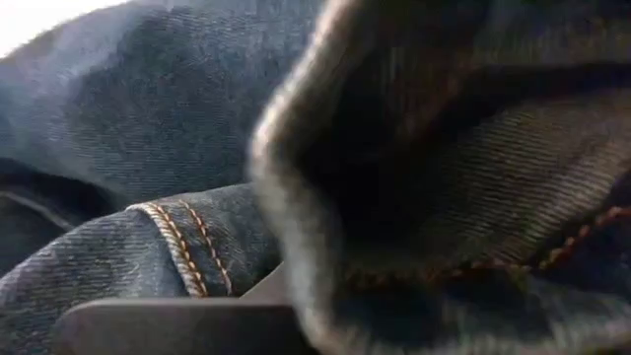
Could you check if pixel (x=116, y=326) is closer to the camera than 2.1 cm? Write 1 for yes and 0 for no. 0
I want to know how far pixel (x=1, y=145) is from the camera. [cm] 15.2 cm
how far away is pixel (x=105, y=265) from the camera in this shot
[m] 0.097 m
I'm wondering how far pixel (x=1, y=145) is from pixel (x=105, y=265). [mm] 112 mm
